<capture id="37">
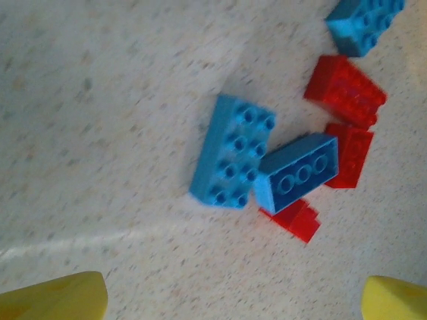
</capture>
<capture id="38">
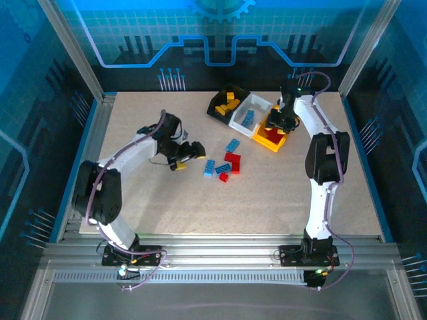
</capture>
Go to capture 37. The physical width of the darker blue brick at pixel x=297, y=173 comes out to 0.037 m.
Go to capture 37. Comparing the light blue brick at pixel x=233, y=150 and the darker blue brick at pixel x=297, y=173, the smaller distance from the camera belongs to the light blue brick.
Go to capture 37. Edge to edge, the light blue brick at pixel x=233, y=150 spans 0.035 m.
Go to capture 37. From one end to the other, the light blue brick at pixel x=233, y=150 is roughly 0.061 m.
